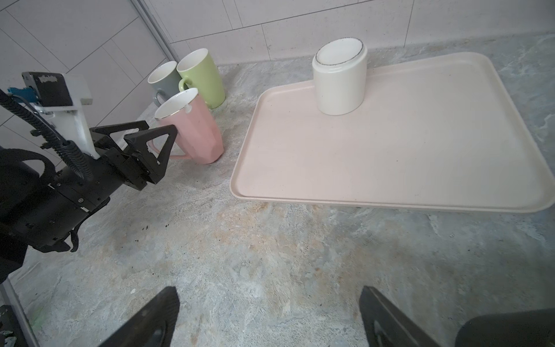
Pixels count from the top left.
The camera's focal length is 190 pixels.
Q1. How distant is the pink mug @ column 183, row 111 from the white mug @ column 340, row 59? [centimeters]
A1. 26.0

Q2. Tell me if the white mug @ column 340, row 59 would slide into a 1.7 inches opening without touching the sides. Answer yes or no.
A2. no

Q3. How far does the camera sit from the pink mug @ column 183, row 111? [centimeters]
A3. 30.5

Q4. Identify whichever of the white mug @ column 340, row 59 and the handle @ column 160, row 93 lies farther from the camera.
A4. handle

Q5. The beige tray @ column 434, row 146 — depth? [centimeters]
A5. 27.2

